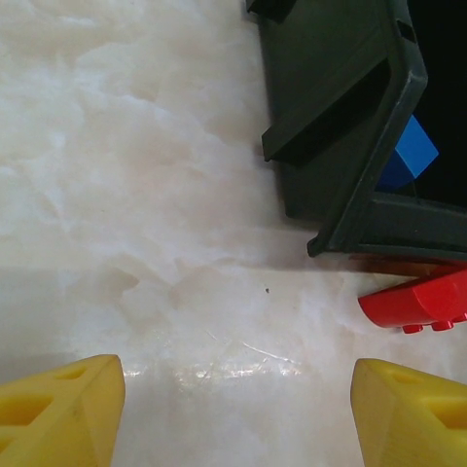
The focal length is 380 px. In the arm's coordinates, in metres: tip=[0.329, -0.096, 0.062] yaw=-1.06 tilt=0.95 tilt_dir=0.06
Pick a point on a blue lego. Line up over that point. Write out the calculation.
Blue lego: pixel (414, 151)
Going straight down, the gripper lands at: (163, 377)
Gap right in the picture ≈ 0.102 m
Gap up in the picture ≈ 0.102 m
Picture right, in the arm's axes = (cos(yaw), sin(yaw)) = (cos(-1.06), sin(-1.06)) = (0.489, -0.872)
Picture up, in the arm's axes = (-sin(yaw), cos(yaw)) = (0.872, 0.489)
Move = gap right × picture right + gap up × picture up = 0.102 × (0.489, -0.872) + 0.102 × (0.872, 0.489) = (0.139, -0.039) m
New position = tip + move = (0.329, -0.096) + (0.139, -0.039) = (0.468, -0.135) m
Length of the move = √(0.139² + (-0.039)²) = 0.144 m
Already lined up (within 0.02 m)? 0.144 ≥ 0.02, so no
